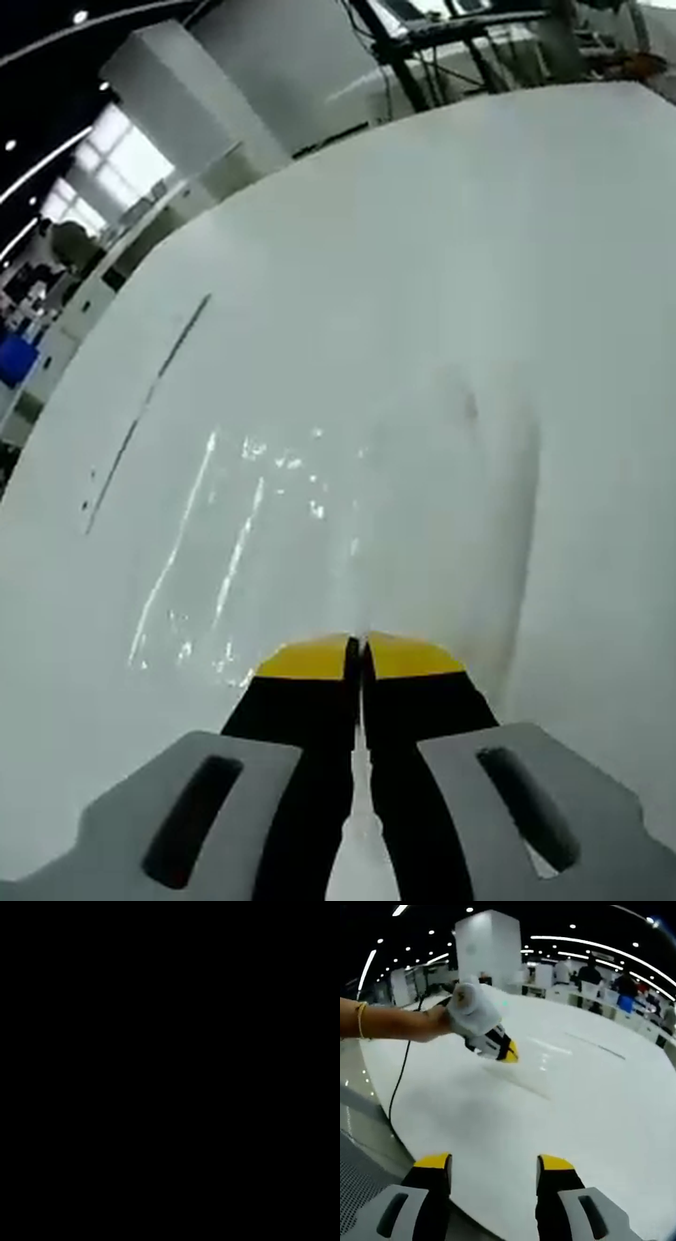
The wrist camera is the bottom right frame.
> Which is closer to where the photo was taken from, the point at [520, 964] or the bag at [537, 1069]?
the bag at [537, 1069]
> What's the depth to the point at [586, 1161]? (in millimetres)
approximately 173 mm
> The point at [476, 1206] — depth? (in millimetres)
approximately 123 mm
> The point at [411, 1148] is how far from the camera? (in millimetres)
approximately 176 mm
> In this picture, how far from the camera is the point at [425, 1124]? (in millimetres)
approximately 216 mm
> Estimate depth: the point at [424, 1143]. (in millimetres)
approximately 187 mm
